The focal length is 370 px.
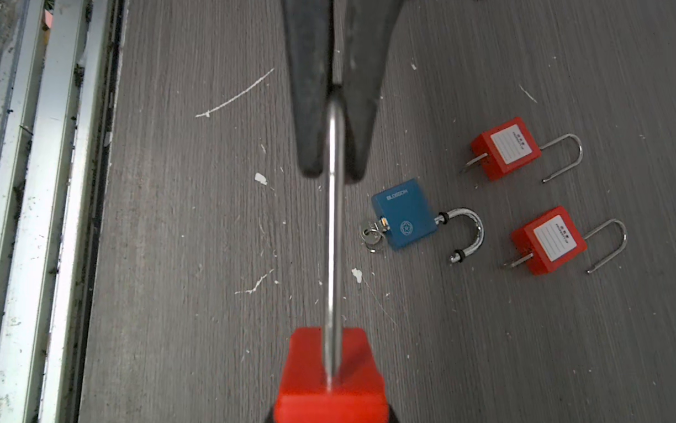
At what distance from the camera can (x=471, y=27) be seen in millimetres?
378

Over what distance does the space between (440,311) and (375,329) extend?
0.055 m

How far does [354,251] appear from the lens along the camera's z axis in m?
0.299

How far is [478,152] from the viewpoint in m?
0.334

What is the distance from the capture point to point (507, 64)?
1.226ft

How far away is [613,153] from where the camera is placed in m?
0.368

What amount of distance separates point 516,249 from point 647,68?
262mm

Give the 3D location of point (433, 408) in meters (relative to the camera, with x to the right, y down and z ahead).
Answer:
(0.070, 0.136, 0.279)

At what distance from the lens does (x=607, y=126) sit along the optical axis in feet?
1.233

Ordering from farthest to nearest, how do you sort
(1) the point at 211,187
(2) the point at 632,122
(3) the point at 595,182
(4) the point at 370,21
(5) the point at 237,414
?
(2) the point at 632,122, (3) the point at 595,182, (1) the point at 211,187, (5) the point at 237,414, (4) the point at 370,21

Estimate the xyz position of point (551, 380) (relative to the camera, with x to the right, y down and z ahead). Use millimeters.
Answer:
(168, 125, 300)

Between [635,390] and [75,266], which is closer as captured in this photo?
[75,266]

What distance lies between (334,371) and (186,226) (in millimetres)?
238

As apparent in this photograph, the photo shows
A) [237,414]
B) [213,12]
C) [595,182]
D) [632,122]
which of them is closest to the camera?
[237,414]

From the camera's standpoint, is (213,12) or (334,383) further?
(213,12)

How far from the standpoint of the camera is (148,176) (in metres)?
0.287

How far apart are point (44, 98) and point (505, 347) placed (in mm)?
408

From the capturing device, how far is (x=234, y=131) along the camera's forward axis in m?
0.308

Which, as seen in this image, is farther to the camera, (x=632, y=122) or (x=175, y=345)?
(x=632, y=122)

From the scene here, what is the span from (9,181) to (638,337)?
0.512m

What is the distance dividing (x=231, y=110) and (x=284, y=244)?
0.382 ft

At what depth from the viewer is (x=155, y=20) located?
32.2 centimetres

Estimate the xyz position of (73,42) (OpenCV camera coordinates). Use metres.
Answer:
(-0.219, -0.131, 0.302)
